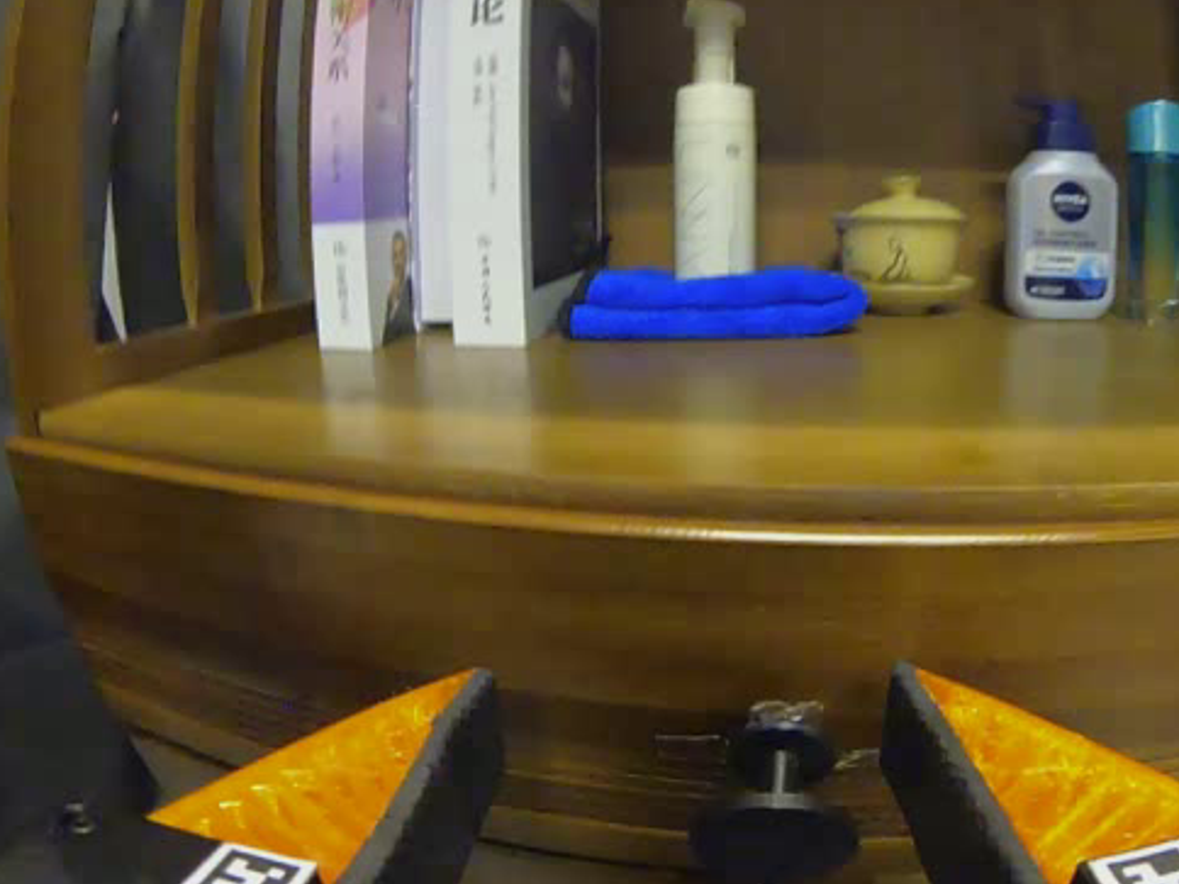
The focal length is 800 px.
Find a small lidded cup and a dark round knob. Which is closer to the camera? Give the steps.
Small lidded cup: pixel (902, 239), depth ≈ 40.5 cm
Dark round knob: pixel (775, 826), depth ≈ 12.3 cm
Comparison: 12.3 < 40.5
Closer to the camera: dark round knob
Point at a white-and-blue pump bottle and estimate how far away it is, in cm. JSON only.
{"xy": [1063, 217], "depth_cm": 39.2}
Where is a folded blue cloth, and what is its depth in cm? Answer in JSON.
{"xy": [717, 303], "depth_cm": 35.7}
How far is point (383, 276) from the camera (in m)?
0.34
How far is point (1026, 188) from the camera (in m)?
0.40
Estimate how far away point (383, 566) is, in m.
0.17
